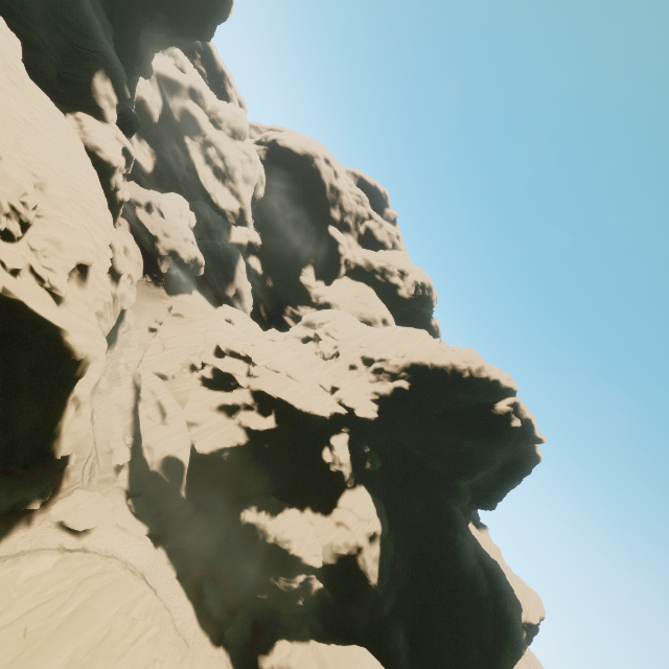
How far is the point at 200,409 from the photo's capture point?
38.1 m

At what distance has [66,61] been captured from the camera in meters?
34.3

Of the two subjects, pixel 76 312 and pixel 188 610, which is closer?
pixel 76 312

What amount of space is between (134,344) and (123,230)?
14.6m

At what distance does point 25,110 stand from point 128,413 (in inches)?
1060

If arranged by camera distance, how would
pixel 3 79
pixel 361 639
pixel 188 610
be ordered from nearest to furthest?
pixel 3 79 → pixel 188 610 → pixel 361 639

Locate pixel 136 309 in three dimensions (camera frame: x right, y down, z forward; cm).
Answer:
(-2752, -341, 4647)

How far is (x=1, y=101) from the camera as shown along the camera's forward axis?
2003cm

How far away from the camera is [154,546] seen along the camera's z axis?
104 ft

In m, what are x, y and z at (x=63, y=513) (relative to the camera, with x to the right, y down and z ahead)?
(-20.31, 13.42, 25.05)

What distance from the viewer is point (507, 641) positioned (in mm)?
44500

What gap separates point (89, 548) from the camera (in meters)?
25.7

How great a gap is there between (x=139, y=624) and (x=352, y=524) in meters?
24.0

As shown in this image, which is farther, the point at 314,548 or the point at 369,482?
the point at 369,482

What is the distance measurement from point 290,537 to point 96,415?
74.1 ft

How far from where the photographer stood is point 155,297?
5247 centimetres

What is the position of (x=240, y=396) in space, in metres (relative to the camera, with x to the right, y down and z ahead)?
(-11.00, 7.31, 39.31)

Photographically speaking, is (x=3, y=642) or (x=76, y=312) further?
(x=76, y=312)

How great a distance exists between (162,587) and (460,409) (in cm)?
3731

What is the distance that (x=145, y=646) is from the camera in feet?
52.5

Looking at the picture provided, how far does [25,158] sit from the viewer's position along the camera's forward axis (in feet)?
65.6

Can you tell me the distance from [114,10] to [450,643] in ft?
295

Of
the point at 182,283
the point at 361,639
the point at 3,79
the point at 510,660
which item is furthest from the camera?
the point at 182,283
